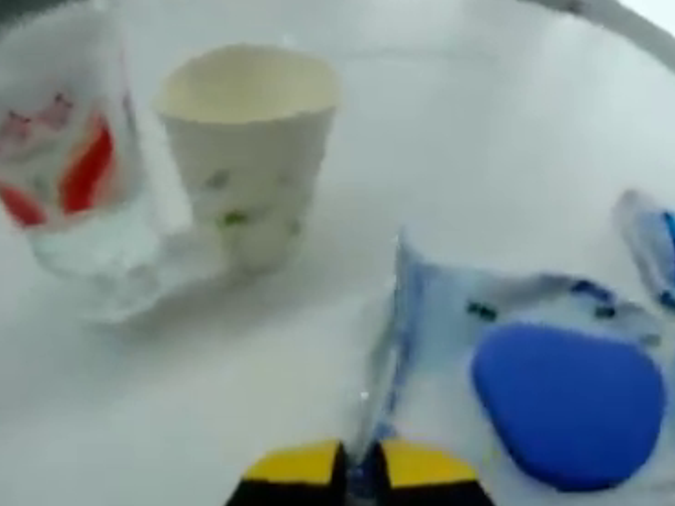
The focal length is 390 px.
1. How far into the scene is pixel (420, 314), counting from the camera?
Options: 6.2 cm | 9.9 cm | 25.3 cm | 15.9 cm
15.9 cm
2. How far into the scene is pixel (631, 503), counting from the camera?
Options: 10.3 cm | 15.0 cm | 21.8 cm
10.3 cm
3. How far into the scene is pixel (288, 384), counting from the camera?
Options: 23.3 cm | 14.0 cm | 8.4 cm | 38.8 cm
14.0 cm
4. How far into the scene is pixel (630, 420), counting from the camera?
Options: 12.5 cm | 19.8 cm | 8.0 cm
12.5 cm
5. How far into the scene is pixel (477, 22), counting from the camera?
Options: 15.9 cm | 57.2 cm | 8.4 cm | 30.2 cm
57.2 cm
